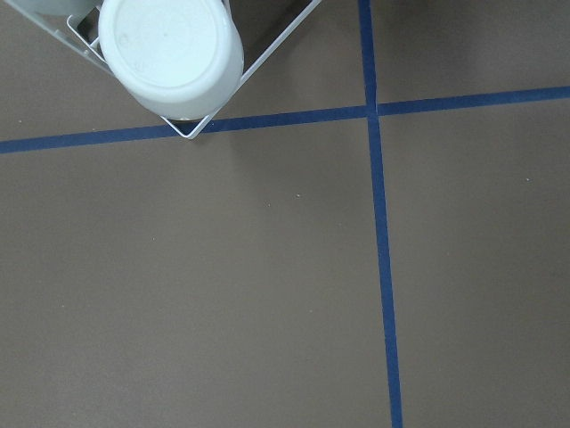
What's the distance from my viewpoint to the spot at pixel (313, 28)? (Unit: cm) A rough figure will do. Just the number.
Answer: 33
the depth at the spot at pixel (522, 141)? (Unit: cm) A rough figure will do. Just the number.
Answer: 34
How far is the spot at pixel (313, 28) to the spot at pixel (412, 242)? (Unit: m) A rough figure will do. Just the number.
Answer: 0.19
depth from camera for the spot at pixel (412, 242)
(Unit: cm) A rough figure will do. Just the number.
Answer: 35
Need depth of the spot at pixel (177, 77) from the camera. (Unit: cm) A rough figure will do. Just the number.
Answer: 18
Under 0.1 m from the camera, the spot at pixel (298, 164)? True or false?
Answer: false
